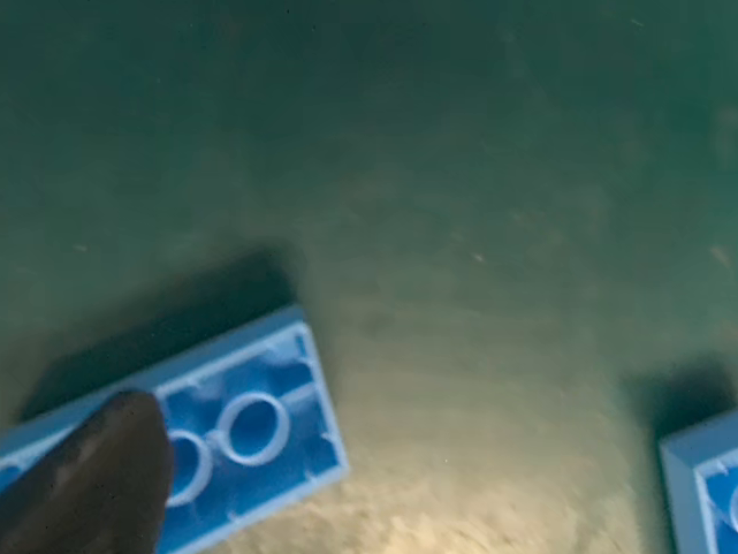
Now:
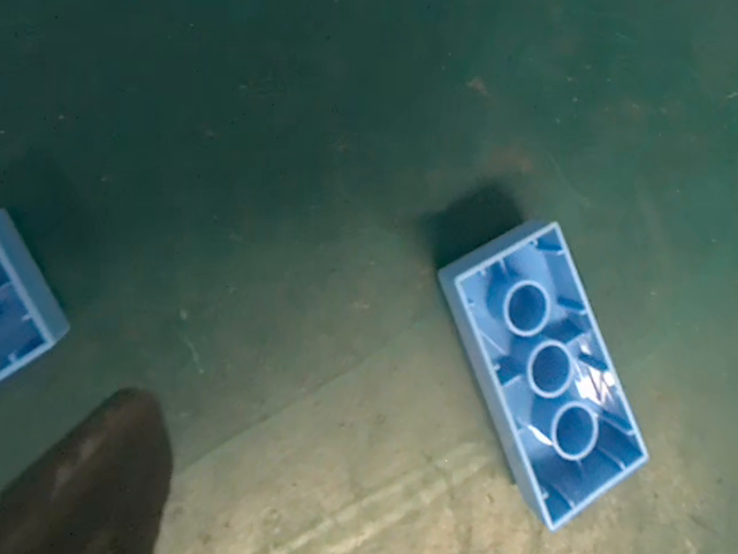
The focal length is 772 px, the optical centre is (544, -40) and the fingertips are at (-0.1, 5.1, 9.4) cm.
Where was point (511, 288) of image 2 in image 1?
out of view
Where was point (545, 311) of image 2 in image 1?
out of view
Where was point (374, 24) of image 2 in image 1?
[636, 173]
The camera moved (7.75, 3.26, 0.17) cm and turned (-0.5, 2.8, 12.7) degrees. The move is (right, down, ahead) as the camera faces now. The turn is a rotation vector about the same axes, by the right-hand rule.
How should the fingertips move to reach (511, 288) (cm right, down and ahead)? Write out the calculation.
In image 1: out of view, so can't triangulate
Depth ≈ 20.4 cm
Right of the camera ≈ -0.8 cm
Down from the camera ≈ 8.0 cm
Offset = (right, down, depth) - fingertips = (-0.8, 8.0, 20.4) - (-0.1, 5.1, 9.4) = (-0.7, 2.9, 11.0) cm
Between the fingers? no
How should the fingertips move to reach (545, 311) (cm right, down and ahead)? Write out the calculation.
In image 1: out of view, so can't triangulate
Depth ≈ 20.6 cm
Right of the camera ≈ 0.0 cm
Down from the camera ≈ 8.7 cm
Offset = (right, down, depth) - fingertips = (0.0, 8.7, 20.6) - (-0.1, 5.1, 9.4) = (0.1, 3.6, 11.2) cm
Between the fingers? no
